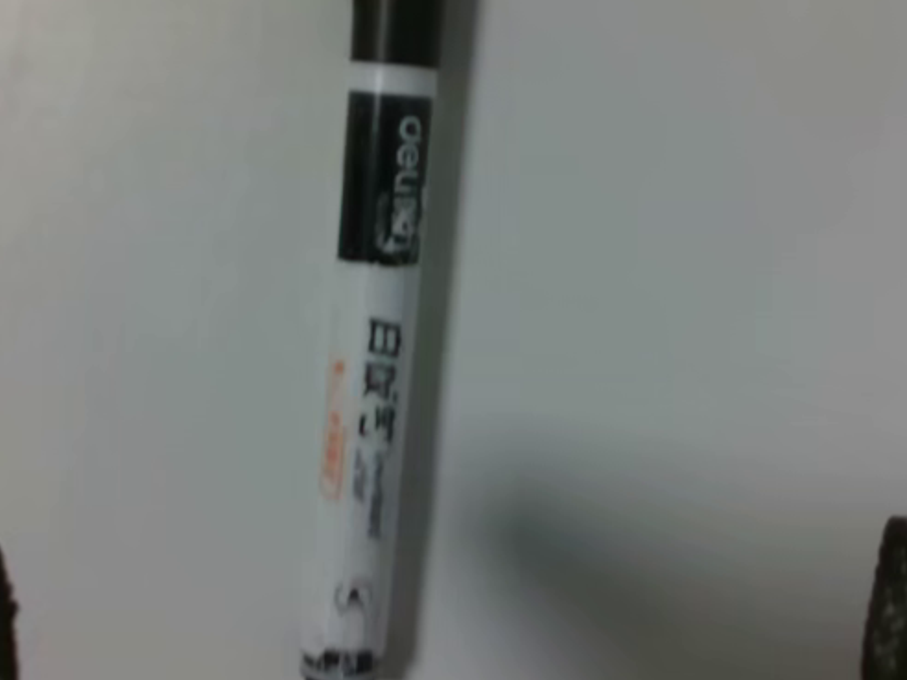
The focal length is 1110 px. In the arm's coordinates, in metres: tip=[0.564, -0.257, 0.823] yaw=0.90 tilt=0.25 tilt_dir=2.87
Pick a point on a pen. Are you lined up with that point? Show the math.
Pen: pixel (382, 304)
Where the gripper would land: (467, 422)
Error right in the picture ≈ -0.014 m
Error up in the picture ≈ 0.024 m
Picture right, in the arm's axes = (cos(yaw), sin(yaw)) = (cos(0.90), sin(0.90)) = (0.622, 0.783)
Picture up, in the arm's axes = (-sin(yaw), cos(yaw)) = (-0.783, 0.622)
Move = error right × picture right + error up × picture up = -0.014 × (0.622, 0.783) + 0.024 × (-0.783, 0.622) = (-0.028, 0.004) m
New position = tip + move = (0.564, -0.257) + (-0.028, 0.004) = (0.536, -0.253) m
Length of the move = √((-0.028)² + 0.004²) = 0.028 m
Lined up (within 0.02 m)? 0.028 ≥ 0.02, so no
